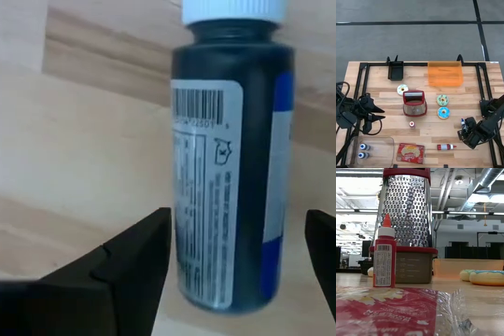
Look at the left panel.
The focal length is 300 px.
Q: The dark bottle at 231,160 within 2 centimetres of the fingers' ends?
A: no
